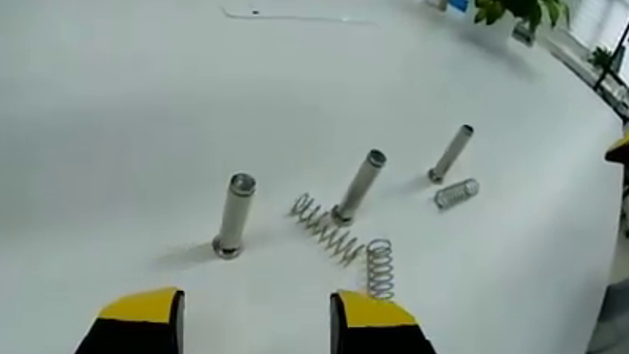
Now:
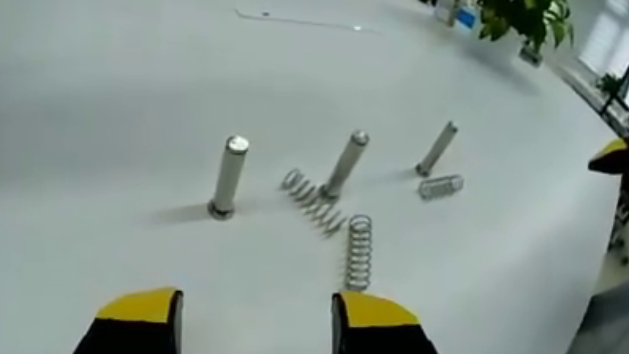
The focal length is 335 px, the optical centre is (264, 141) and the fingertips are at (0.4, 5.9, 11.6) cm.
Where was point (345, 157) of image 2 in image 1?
[359, 178]
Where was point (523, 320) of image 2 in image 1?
[543, 324]
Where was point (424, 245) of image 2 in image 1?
[444, 261]
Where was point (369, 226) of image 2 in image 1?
[388, 250]
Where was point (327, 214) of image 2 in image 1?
[343, 240]
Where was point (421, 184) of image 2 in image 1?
[436, 192]
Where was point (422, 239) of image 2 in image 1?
[442, 254]
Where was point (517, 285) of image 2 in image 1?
[536, 289]
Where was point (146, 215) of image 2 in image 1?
[146, 259]
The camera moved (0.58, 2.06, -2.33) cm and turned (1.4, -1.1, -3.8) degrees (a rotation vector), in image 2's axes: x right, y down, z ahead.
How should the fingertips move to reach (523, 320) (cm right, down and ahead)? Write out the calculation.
Same point in image 1: (543, 324)
Lens distortion: too large to triangulate
Depth by eye ≈ 18.1 cm
Right of the camera ≈ 21.1 cm
Down from the camera ≈ 14.5 cm
From the fingertips = (right, down, depth) − fingertips = (21.1, 14.5, 18.1) − (0.4, 5.9, 11.6) = (20.7, 8.6, 6.5) cm
Between the fingers? no
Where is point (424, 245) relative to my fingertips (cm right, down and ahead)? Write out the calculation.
Same point in image 1: (444, 261)
Lens distortion: too large to triangulate
Depth by eye ≈ 22.5 cm
Right of the camera ≈ 12.1 cm
Down from the camera ≈ 7.9 cm
From the fingertips = (right, down, depth) − fingertips = (12.1, 7.9, 22.5) − (0.4, 5.9, 11.6) = (11.7, 2.0, 10.9) cm
Between the fingers? no
